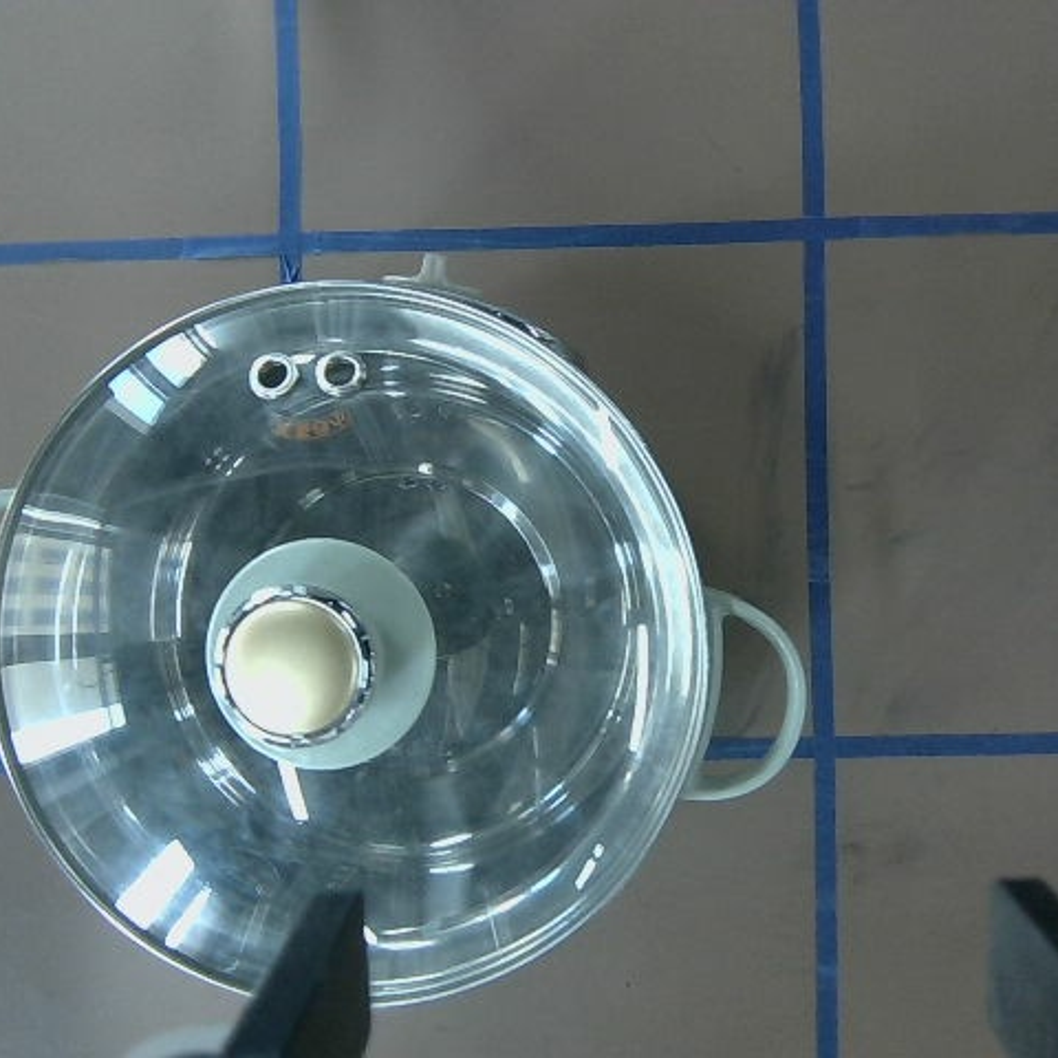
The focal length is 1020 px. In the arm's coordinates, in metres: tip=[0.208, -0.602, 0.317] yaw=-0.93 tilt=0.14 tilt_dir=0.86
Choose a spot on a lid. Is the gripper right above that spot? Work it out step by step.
Lid: pixel (347, 605)
Where the gripper would land: (648, 721)
Error right in the picture ~ -0.085 m
Error up in the picture ~ 0.045 m
Picture right, in the arm's axes = (cos(yaw), sin(yaw)) = (cos(-0.93), sin(-0.93)) = (0.598, -0.802)
Picture up, in the arm's axes = (-sin(yaw), cos(yaw)) = (0.802, 0.598)
Move = error right * picture right + error up * picture up = -0.085 * (0.598, -0.802) + 0.045 * (0.802, 0.598) = (-0.015, 0.095) m
Goal = tip + move = (0.208, -0.602) + (-0.015, 0.095) = (0.193, -0.507) m
Length of the move = sqrt((-0.015)**2 + 0.095**2) = 0.096 m
Lined up (within 0.02 m)? 0.096 >= 0.02, so no
